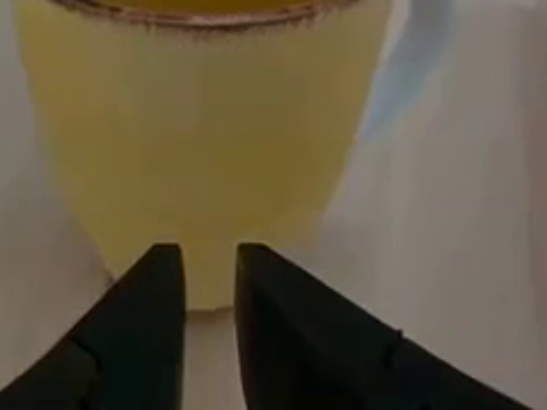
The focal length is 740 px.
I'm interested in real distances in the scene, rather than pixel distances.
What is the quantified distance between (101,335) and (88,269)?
161 millimetres

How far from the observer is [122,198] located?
16.1 cm

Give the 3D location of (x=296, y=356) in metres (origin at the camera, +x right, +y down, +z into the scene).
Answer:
(0.002, 0.015, 0.078)

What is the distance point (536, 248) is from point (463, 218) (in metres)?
0.023

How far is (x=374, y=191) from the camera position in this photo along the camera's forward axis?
0.853ft

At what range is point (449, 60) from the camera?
0.993ft

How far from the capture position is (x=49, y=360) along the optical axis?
2.70 inches

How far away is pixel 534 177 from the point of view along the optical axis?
270mm

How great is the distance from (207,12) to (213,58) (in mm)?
65

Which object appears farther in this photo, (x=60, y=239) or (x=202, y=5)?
(x=60, y=239)

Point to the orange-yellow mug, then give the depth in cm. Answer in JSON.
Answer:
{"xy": [197, 81], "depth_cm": 13.4}

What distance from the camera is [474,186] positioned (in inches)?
10.43

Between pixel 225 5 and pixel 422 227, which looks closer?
pixel 225 5

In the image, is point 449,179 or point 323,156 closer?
point 323,156

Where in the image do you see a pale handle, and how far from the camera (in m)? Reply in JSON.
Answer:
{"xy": [424, 26], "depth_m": 0.305}

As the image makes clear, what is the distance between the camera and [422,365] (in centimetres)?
7.3

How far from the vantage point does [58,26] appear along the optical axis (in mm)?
137

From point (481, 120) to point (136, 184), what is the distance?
16.7 cm

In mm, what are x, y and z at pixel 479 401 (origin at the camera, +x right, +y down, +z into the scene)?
(17, 16, 67)
